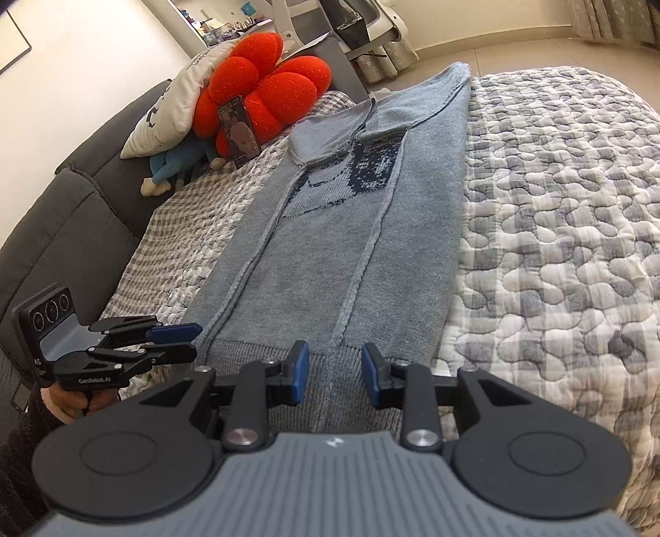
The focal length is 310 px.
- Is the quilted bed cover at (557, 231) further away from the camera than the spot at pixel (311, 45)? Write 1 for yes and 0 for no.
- 0
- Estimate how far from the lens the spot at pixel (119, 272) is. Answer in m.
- roughly 0.718m
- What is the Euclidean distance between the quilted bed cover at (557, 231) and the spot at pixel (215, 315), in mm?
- roughly 296mm
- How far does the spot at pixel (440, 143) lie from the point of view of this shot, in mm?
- roughly 262mm
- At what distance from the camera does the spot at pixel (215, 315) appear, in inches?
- roughly 11.1in
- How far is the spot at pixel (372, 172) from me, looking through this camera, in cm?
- roughly 30.5cm
